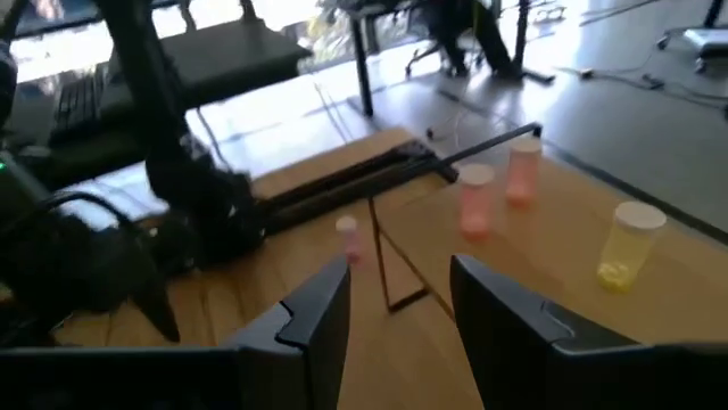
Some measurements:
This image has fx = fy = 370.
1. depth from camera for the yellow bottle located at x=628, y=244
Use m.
About 0.233 metres
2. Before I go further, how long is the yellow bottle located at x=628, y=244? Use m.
About 0.064 metres
